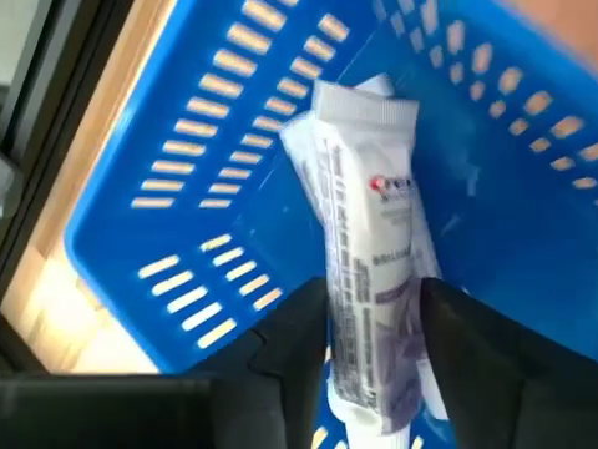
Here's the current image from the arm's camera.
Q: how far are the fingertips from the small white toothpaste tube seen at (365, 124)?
47 millimetres
